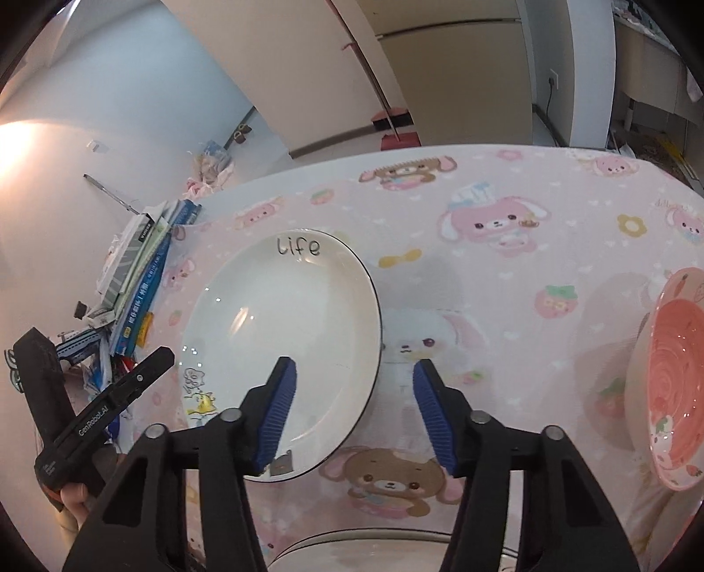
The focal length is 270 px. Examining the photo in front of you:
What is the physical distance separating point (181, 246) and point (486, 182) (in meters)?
0.440

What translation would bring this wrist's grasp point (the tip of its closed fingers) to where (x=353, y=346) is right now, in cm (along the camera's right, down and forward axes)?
(0.1, 0.0, 5.8)

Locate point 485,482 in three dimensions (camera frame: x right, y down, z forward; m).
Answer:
(0.033, 0.046, 0.048)

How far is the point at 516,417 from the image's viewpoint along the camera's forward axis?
126 millimetres

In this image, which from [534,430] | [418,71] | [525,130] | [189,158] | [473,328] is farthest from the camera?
[189,158]

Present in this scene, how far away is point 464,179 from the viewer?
209 mm

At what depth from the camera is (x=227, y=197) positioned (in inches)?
14.92

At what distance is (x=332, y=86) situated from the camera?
1138 mm

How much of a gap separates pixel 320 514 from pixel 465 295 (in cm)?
18.4

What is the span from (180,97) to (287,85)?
1.680m

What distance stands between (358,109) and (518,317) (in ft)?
4.996

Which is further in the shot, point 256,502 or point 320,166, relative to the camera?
point 320,166

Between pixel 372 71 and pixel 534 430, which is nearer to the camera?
pixel 534 430

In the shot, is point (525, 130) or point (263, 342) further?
point (525, 130)

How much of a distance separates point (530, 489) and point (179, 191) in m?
2.764

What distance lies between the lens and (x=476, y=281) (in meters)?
0.171

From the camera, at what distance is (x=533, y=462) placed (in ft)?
0.186

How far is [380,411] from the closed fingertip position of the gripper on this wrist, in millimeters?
54

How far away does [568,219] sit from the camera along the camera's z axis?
0.507 ft

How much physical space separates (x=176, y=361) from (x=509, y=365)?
0.337 metres

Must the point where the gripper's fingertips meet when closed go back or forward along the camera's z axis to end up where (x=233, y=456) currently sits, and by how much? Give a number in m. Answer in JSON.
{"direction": "back", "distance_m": 0.071}

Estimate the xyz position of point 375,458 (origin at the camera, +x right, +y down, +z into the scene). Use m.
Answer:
(0.016, 0.104, 0.149)

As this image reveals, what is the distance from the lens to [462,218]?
19.5 centimetres

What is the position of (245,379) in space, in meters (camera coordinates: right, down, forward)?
(-0.093, 0.075, 0.217)

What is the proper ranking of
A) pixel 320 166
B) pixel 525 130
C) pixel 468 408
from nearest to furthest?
pixel 468 408 < pixel 320 166 < pixel 525 130

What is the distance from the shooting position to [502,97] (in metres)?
0.690

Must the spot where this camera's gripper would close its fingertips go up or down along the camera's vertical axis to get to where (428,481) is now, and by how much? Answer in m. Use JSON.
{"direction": "down", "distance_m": 0.077}
